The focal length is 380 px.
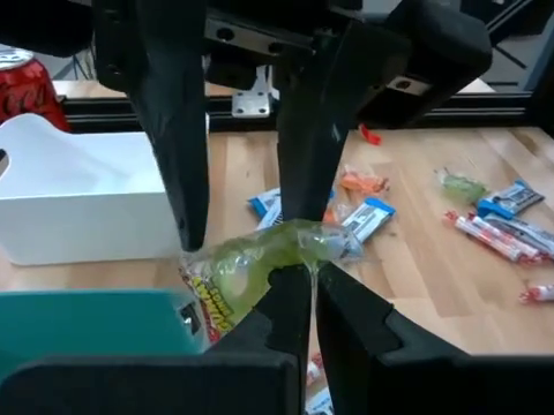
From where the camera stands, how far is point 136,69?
12.7 cm

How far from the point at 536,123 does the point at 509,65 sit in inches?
111.76

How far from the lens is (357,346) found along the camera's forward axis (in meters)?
0.065

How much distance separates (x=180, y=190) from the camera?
103 mm

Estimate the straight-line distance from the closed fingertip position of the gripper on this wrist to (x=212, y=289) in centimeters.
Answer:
3.1

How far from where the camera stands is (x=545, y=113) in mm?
523

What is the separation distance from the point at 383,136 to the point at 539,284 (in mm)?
260

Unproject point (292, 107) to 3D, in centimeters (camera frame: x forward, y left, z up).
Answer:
(14.8, -0.6, 3.9)

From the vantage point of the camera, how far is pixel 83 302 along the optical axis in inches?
8.39

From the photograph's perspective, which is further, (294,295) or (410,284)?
(410,284)

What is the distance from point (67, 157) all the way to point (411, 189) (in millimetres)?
372

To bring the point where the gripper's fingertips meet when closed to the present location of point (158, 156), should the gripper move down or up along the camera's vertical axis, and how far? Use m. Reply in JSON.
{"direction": "up", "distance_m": 0.036}

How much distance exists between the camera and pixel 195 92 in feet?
0.352

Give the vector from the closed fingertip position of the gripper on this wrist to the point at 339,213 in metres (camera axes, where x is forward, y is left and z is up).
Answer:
(0.270, -0.053, 0.014)

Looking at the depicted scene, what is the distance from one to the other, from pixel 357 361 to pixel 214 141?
1.460 ft

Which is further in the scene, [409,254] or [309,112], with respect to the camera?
[409,254]

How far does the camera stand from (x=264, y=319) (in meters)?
0.069

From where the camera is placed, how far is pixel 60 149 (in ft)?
1.260

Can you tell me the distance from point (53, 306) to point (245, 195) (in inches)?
8.84

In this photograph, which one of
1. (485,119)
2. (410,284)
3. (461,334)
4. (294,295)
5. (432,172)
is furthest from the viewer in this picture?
(485,119)

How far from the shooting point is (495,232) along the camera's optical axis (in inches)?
13.94

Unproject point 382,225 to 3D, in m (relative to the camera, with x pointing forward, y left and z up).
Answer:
(0.374, -0.106, -0.018)

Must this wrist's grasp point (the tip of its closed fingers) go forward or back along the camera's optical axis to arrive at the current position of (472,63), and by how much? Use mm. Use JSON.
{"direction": "forward", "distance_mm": 34}

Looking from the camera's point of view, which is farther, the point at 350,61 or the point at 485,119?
the point at 485,119

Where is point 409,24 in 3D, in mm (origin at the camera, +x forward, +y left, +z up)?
(139, -49, 68)

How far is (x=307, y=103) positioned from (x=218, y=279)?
0.224 ft

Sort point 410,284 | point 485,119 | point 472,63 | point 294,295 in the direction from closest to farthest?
point 294,295 → point 472,63 → point 410,284 → point 485,119
